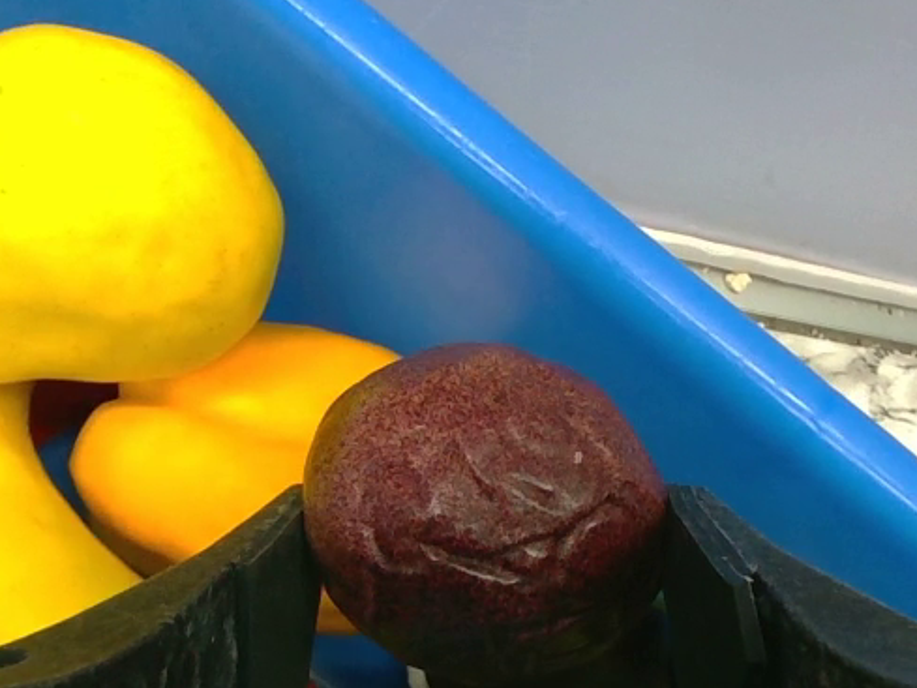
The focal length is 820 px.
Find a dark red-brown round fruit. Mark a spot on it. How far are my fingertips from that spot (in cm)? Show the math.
Where the fingertips would meet: pixel (497, 501), depth ≈ 14.9 cm
Dark red-brown round fruit: pixel (484, 471), depth ≈ 12.0 cm
Forward = object depth − fingertip depth = 12.0 − 14.9 = -2.9 cm
Right of the fingertips ≈ -0.1 cm
Down from the fingertips ≈ -0.8 cm
Straight-line distance = √(forward² + right² + down²) = √((-2.9)² + (-0.1)² + (-0.8)²) = 3.0 cm
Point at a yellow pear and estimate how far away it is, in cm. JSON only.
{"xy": [34, 209], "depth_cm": 13.1}
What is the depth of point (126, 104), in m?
0.139
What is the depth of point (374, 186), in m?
0.167
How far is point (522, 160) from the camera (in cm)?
15.5
